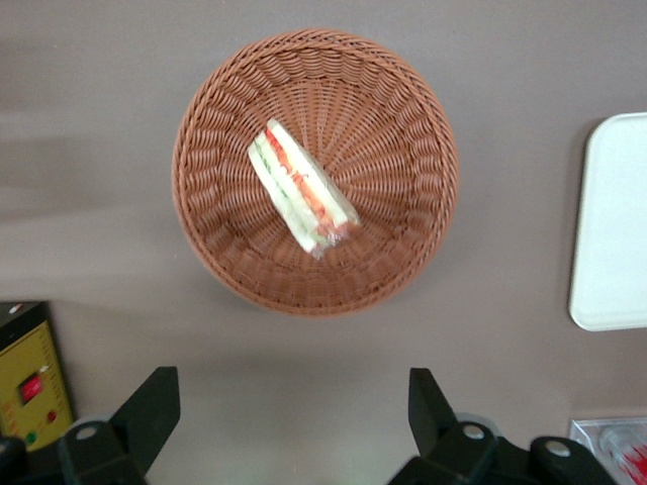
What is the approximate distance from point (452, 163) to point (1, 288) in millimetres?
558

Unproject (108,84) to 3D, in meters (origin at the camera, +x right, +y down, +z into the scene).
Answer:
(-0.236, -0.178, 0.423)

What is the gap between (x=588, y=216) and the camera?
47.0cm

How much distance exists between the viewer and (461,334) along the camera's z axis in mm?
515

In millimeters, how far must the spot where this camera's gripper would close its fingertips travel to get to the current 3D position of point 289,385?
395

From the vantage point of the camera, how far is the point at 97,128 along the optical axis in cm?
43.6

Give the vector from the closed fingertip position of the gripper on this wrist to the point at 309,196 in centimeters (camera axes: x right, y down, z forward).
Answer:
(-0.3, -9.9, 19.0)

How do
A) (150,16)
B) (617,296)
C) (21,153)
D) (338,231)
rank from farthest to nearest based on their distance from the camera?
(617,296)
(21,153)
(150,16)
(338,231)

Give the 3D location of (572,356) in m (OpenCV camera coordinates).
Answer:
(0.333, 0.147, 0.527)

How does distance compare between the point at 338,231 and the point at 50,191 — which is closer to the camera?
the point at 338,231

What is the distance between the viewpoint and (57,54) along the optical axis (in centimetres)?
41.4

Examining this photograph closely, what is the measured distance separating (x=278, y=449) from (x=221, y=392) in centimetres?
12.2

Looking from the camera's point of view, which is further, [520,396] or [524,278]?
[520,396]

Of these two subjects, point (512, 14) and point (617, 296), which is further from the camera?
point (617, 296)

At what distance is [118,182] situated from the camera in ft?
1.485

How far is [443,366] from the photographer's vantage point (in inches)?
20.79

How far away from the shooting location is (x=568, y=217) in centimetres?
47.2

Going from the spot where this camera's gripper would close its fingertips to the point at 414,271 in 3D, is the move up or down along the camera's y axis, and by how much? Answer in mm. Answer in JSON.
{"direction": "up", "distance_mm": 27}

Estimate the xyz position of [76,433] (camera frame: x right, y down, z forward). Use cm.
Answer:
(-6.5, 4.9, 10.2)

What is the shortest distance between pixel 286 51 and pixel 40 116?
0.289 metres

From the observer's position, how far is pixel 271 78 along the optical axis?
15.74 inches

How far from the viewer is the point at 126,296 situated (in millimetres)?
493

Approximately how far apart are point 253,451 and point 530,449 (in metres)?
0.549

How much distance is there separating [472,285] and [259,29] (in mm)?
387

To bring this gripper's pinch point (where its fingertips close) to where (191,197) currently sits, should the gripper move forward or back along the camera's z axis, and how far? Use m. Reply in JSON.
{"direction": "forward", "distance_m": 0.249}

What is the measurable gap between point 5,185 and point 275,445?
0.478 meters

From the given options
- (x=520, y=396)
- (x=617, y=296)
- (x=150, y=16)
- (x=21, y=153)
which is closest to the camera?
(x=150, y=16)
